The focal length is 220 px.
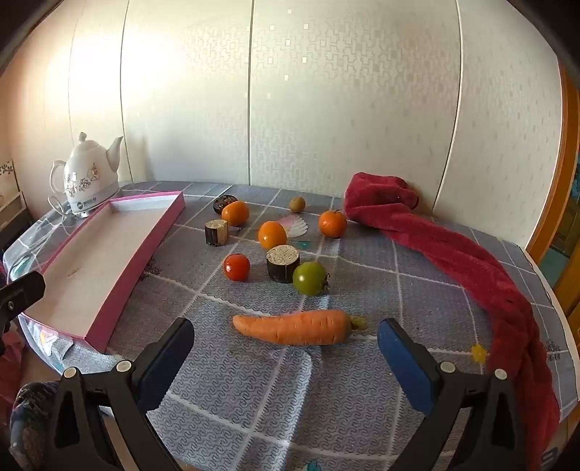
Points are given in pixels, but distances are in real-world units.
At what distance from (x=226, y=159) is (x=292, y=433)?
0.469 meters

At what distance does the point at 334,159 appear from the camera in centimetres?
38.2

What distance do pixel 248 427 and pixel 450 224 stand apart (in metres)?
0.480

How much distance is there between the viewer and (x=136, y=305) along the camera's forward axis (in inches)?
7.59

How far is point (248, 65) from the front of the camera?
30.0 centimetres

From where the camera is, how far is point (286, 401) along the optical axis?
0.447 feet

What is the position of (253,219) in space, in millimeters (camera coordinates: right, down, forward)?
(-48, -52, 337)

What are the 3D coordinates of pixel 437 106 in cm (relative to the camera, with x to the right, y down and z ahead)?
(27.1, -26.0, 26.1)

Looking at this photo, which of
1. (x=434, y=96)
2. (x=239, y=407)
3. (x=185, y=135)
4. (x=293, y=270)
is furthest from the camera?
(x=185, y=135)

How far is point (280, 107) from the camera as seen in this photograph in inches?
13.53

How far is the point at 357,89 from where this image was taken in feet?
0.956

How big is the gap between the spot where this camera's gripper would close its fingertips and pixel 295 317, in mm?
44

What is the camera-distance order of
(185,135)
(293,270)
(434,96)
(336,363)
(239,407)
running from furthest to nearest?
(185,135) → (434,96) → (293,270) → (336,363) → (239,407)

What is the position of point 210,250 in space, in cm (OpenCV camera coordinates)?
(-9.5, -0.3, 27.2)

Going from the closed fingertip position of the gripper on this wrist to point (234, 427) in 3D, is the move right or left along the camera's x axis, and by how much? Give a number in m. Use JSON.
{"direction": "left", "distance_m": 0.036}

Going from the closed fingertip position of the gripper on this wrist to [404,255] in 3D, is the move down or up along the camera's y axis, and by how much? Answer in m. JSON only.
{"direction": "up", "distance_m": 0.034}

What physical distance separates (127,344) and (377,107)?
478 mm

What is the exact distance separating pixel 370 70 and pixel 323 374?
433 millimetres

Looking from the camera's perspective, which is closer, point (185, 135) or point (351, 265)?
point (351, 265)

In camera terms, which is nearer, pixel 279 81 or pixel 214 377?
pixel 214 377

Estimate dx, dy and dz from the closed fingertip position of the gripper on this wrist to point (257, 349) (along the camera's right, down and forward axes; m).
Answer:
(-0.024, 0.043, 0.043)

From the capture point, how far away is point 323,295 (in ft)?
0.726

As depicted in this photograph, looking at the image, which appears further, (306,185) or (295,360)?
(306,185)

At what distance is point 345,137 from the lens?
0.351m

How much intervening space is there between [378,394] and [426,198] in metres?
0.384

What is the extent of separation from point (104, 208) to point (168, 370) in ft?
1.404

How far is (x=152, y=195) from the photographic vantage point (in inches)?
13.37
